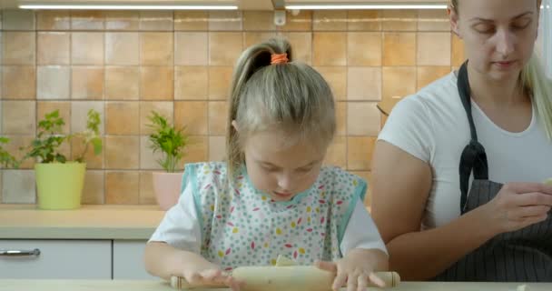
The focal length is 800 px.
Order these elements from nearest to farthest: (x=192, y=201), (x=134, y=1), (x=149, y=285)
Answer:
(x=149, y=285)
(x=192, y=201)
(x=134, y=1)

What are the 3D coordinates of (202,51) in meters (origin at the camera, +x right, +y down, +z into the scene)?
(-0.23, -0.29, 2.46)

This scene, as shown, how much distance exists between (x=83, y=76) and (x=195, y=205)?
1330mm

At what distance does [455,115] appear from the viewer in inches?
52.5

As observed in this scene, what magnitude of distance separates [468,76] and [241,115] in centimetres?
42

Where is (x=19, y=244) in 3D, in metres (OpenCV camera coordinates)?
(-0.63, 0.24, 1.95)

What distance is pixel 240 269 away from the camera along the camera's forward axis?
0.95 metres

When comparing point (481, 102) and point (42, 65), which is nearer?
point (481, 102)

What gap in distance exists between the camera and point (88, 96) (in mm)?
2473

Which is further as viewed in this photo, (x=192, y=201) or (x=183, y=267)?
(x=192, y=201)

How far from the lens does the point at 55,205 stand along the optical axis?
2.32 metres

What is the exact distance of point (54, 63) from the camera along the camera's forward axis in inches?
97.5

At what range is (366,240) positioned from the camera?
1231 millimetres

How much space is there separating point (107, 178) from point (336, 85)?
764 mm

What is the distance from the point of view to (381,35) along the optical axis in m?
2.46

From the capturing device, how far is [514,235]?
1.30 metres

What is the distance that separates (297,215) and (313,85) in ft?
0.76

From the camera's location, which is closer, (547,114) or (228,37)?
(547,114)

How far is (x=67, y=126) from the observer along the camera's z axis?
2.48 metres

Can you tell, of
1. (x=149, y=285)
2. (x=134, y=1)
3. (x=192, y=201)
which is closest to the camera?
(x=149, y=285)

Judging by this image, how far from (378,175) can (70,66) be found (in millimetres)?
1431

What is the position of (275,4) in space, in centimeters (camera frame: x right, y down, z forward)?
(0, -40, 226)

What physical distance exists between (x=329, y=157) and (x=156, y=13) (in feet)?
2.27
